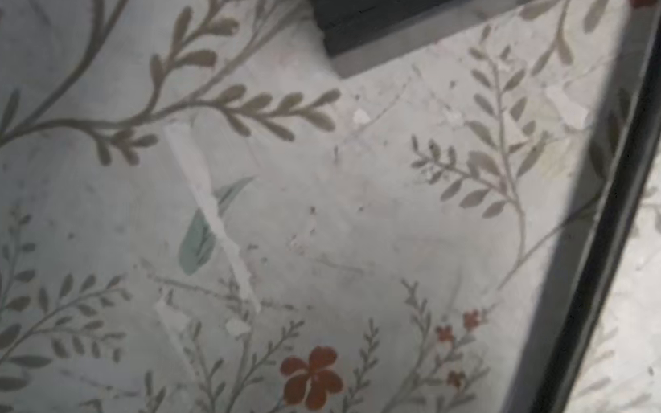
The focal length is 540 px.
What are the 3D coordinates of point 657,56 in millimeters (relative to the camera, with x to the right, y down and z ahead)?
(62, -26, 100)

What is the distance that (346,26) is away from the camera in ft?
0.277

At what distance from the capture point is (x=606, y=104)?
107 millimetres

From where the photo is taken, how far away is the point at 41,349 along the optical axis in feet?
0.419

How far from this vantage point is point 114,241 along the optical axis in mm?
122

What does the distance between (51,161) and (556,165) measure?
0.352ft

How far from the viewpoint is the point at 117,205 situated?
0.397ft

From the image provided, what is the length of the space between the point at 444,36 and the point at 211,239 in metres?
0.063

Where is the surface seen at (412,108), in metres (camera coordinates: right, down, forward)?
(0.017, -0.019, 0.111)

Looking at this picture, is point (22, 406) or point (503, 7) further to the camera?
point (22, 406)

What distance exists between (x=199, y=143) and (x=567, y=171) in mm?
77

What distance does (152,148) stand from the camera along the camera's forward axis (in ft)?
0.389

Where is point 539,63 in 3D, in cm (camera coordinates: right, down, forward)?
(4.2, -2.7, 10.7)

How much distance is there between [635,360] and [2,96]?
0.146 m

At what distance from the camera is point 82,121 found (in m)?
0.120

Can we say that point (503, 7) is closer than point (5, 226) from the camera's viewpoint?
Yes

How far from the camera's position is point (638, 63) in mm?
105

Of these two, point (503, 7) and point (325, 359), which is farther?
point (325, 359)

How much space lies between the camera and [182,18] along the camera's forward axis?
4.50 inches
